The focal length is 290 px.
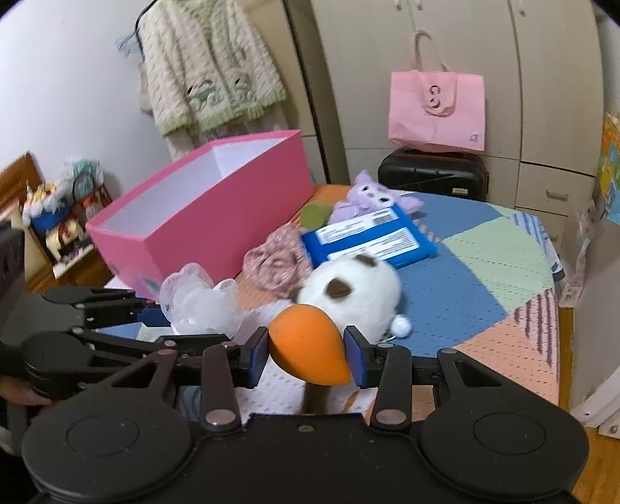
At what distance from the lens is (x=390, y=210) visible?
0.32 meters

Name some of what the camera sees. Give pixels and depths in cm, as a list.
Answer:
- white cat plush (351, 293): 19.3 cm
- orange makeup sponge (308, 343): 13.1 cm
- pink storage box (217, 217): 29.3 cm
- patchwork bedspread (496, 271): 25.0 cm
- blue packet (372, 237): 29.6 cm

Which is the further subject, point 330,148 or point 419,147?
point 330,148

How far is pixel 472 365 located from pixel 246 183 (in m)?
0.30

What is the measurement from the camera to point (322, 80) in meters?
1.03

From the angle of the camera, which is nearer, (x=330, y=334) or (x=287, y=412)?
(x=330, y=334)

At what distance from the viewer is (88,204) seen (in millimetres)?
945

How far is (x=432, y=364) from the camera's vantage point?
86 mm

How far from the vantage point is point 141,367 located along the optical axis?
3.03 inches

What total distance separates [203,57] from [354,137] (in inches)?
26.40

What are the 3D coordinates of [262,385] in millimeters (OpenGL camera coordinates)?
(-33, -93, -215)

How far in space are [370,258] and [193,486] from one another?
0.633 feet

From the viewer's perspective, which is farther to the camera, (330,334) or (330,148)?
(330,148)

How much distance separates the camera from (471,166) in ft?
2.40

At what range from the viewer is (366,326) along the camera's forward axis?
0.646 ft

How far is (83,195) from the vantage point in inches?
40.97

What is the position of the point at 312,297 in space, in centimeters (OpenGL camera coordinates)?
(0.6, -2.0, -20.7)

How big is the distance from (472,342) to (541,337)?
6.9cm
